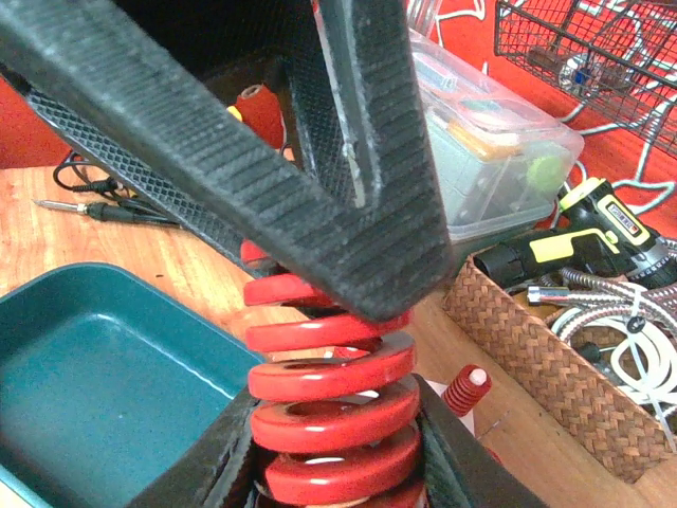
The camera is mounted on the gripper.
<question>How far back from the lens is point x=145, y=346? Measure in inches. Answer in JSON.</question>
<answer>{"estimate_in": 15.6}</answer>
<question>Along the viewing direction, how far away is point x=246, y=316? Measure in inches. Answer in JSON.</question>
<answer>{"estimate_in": 17.9}</answer>
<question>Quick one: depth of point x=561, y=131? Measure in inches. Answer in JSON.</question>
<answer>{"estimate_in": 18.8}</answer>
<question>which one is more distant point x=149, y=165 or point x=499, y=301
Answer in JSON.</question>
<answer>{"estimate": "point x=499, y=301"}</answer>
